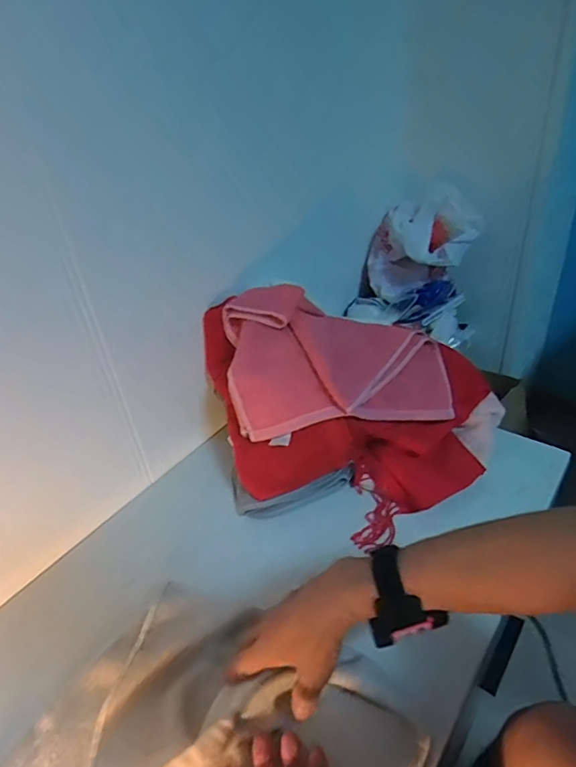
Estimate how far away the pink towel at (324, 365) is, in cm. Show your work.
Opposite edges: (227, 372), (447, 372)
Actual span: about 32.2 cm
Span in pixels = 447 - 227 = 220 px
Focal length: about 490 px
Distance = focal length * actual span / span in pixels = 490 * 32.2 / 220 = 71.7 cm
